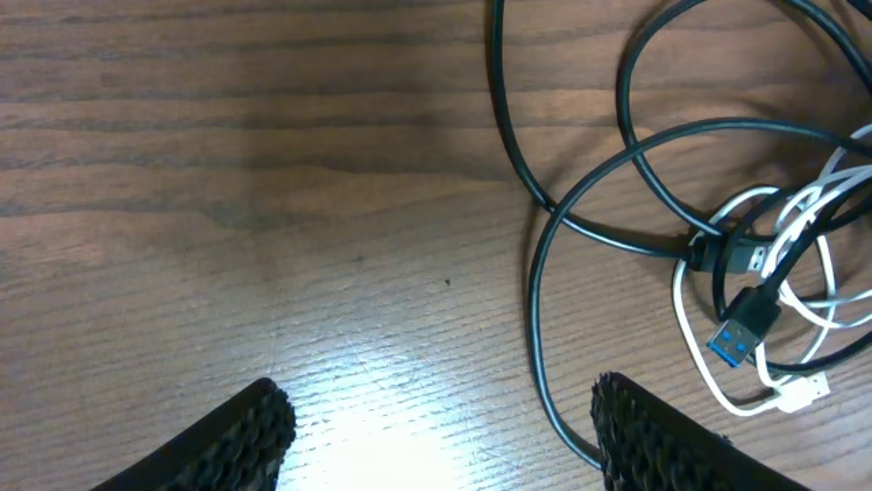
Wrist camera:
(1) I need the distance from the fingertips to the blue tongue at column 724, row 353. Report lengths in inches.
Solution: Roughly 5.5in.
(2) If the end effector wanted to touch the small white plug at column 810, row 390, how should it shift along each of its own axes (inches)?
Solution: The hand-frame displacement from the fingertips to the small white plug at column 810, row 390 is 7.1in right, 3.3in down and 3.5in forward.
